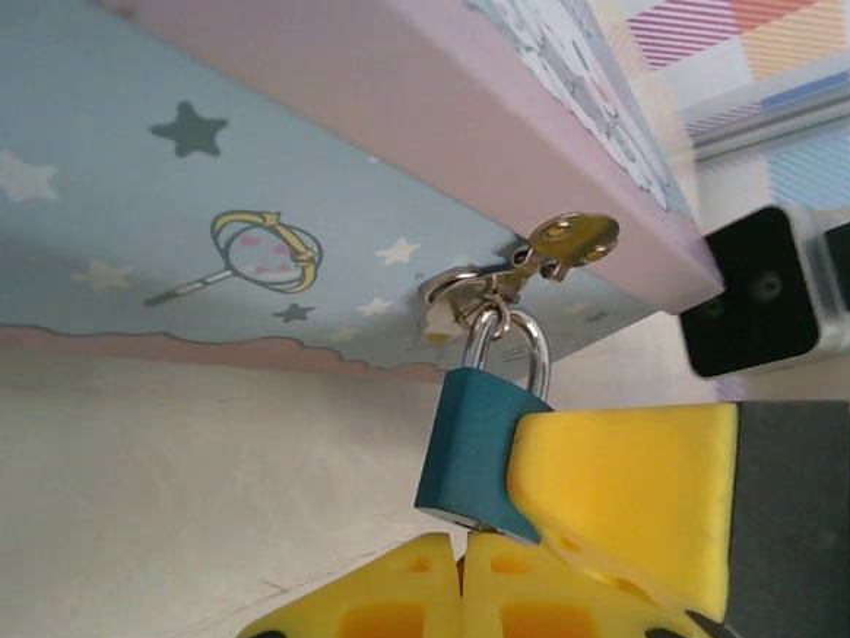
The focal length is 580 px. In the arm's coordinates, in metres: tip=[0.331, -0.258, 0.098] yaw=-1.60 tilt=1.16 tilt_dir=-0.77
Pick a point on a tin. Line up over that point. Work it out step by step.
Tin: pixel (219, 175)
Going straight down, the gripper lands at: (178, 555)
Gap right in the picture ≈ -0.050 m, ignoring height (the point only appears right of the landing spot because of the viewpoint)
Gap up in the picture ≈ 0.046 m
Picture right, in the arm's axes = (cos(yaw), sin(yaw)) = (cos(-1.60), sin(-1.60)) = (-0.029, -1.000)
Picture up, in the arm's axes = (-sin(yaw), cos(yaw)) = (1.000, -0.029)
Move = gap right × picture right + gap up × picture up = -0.050 × (-0.029, -1.000) + 0.046 × (1.000, -0.029) = (0.047, 0.049) m
Target = tip + move = (0.331, -0.258) + (0.047, 0.049) = (0.378, -0.209) m
Length of the move = √(0.047² + 0.049²) = 0.068 m
Lined up before moving (within 0.02 m)? 0.068 ≥ 0.02, so no
